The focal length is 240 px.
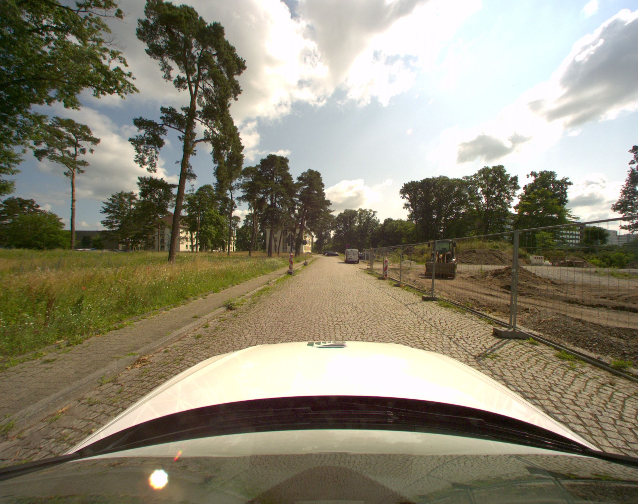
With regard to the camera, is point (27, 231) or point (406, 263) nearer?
point (406, 263)

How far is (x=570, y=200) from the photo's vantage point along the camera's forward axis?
2135 inches

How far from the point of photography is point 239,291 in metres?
8.94

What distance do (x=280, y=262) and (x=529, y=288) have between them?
1756cm

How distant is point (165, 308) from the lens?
6.14 meters

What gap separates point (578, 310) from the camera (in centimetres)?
779

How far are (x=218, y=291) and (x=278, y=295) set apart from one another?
2318 mm

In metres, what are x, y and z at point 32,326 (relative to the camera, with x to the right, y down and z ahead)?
(-4.57, 1.18, 3.75)

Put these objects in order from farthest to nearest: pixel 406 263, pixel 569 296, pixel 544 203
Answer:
pixel 544 203 → pixel 406 263 → pixel 569 296

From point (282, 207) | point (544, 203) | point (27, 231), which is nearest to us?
point (282, 207)

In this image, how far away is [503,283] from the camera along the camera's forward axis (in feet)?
44.3

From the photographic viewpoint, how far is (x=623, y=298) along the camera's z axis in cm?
999

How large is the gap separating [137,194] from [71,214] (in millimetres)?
33479

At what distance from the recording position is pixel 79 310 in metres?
4.82

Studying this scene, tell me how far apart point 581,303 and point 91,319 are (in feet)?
48.0

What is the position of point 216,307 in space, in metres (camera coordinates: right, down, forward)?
(-2.88, 1.53, 6.45)

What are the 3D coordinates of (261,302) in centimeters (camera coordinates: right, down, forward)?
(-187, 156, 724)

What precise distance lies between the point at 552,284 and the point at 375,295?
13.7 metres

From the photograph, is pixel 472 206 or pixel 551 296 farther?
pixel 472 206

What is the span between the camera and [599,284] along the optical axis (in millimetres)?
15442

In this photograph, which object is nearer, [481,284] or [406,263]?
[481,284]

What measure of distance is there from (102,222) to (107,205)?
717cm

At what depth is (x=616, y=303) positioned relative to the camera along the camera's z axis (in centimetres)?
913
